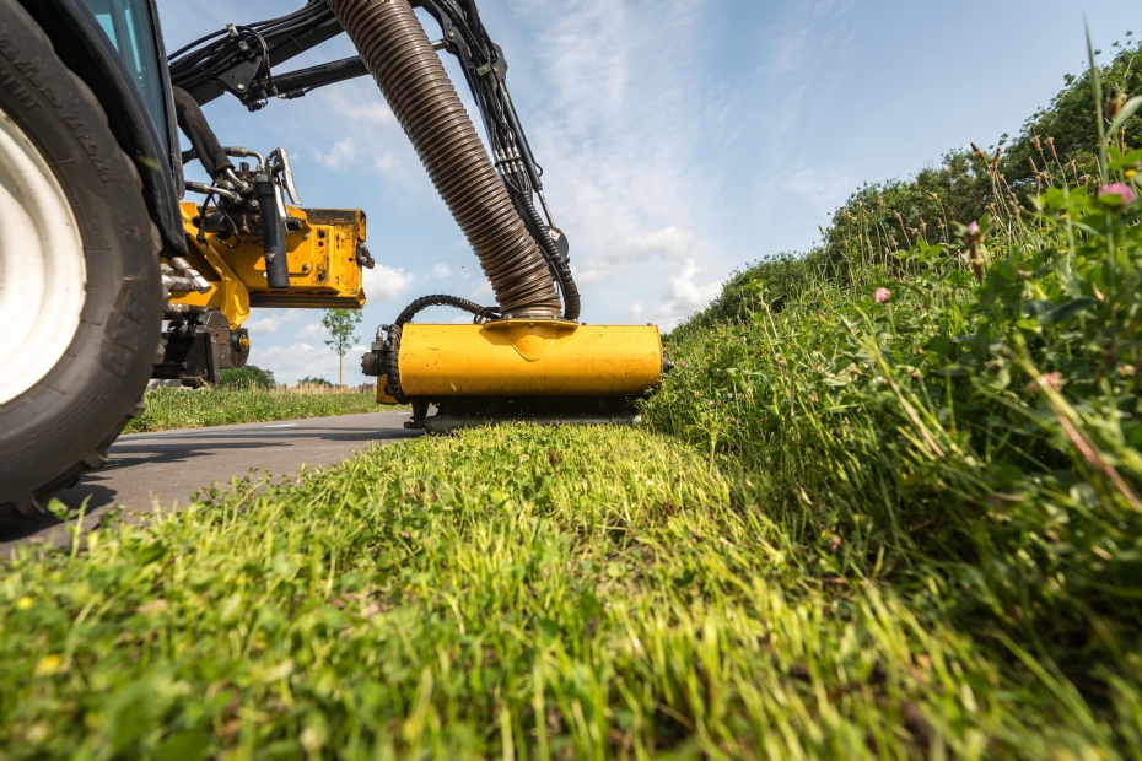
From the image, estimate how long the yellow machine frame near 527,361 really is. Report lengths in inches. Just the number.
53.1

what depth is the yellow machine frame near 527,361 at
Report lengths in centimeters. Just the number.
295.4

